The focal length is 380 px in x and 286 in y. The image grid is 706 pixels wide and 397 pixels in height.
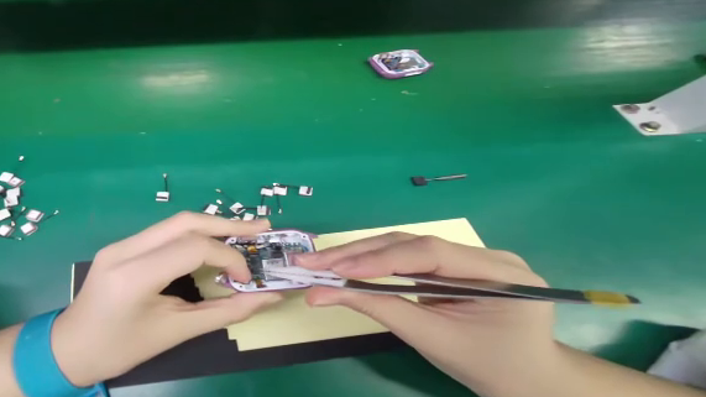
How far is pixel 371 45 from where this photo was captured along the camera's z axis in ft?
1.429

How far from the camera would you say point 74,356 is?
0.156 meters

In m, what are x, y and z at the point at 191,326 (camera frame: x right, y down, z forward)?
(-0.073, 0.079, 0.180)

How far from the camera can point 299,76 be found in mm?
358

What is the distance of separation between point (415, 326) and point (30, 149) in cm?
28.5

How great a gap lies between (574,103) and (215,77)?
0.313m

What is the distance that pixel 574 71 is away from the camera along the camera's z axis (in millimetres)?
448

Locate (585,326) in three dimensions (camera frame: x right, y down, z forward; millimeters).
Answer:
(122, 93, 316)

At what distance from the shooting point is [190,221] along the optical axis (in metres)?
0.176

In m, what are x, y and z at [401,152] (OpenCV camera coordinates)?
(0.034, -0.049, 0.332)

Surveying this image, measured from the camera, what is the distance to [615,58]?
18.72 inches

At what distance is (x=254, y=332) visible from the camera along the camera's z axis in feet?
0.772

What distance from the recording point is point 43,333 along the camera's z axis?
0.160 meters

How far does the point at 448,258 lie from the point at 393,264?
0.019m

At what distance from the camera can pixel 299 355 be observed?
0.246 m
